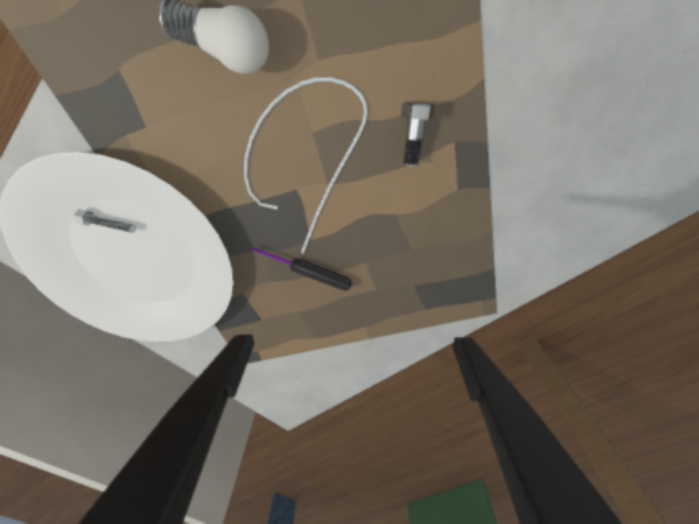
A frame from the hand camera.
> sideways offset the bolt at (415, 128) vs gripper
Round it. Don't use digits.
right by five centimetres
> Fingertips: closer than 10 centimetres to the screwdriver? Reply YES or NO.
NO
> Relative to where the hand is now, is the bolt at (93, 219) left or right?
left
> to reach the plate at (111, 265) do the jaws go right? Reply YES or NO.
NO
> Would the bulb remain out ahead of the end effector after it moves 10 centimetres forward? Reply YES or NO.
YES
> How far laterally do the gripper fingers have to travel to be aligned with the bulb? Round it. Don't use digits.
left by ten centimetres
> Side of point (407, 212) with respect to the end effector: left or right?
right
